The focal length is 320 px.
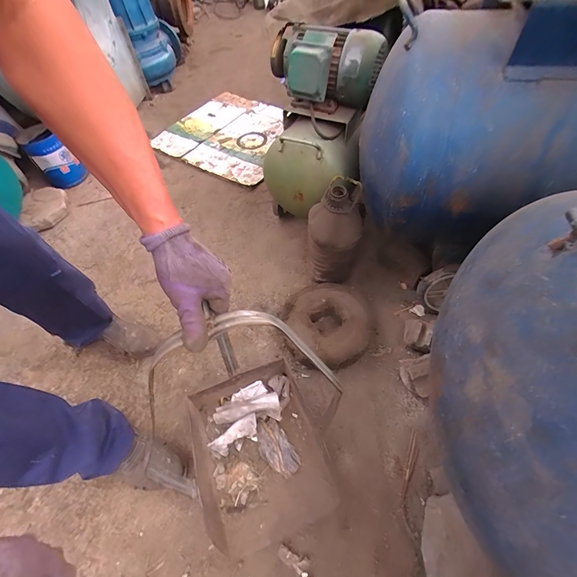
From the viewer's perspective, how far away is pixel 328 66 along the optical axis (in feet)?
2.463

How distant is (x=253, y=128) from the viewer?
164.6 centimetres

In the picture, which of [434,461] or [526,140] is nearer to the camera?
[526,140]

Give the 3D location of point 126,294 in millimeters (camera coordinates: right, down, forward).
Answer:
(-540, 20, 1048)

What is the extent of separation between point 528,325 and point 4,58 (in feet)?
1.783

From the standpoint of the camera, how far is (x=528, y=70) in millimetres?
490

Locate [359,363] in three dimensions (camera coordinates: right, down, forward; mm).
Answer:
(191, 204, 851)

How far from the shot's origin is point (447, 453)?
1.368ft

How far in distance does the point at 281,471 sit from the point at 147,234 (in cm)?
56.5

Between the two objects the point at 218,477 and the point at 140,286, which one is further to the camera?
the point at 140,286

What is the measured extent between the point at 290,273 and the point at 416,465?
639mm

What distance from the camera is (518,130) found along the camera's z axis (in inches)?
21.33

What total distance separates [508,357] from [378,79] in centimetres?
71.8

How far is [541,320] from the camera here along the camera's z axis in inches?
11.60

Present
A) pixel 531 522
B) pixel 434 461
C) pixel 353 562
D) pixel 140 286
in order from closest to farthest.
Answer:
pixel 531 522
pixel 353 562
pixel 434 461
pixel 140 286

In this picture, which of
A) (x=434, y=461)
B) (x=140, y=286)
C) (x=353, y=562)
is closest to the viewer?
(x=353, y=562)

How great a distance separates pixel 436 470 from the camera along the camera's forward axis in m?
0.684

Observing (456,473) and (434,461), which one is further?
(434,461)

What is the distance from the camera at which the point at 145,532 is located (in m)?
0.658

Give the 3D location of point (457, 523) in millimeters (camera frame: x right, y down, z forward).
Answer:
(301, 419, 561)

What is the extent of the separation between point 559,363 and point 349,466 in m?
0.559

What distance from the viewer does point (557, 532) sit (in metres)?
0.265

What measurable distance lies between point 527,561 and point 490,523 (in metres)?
0.045
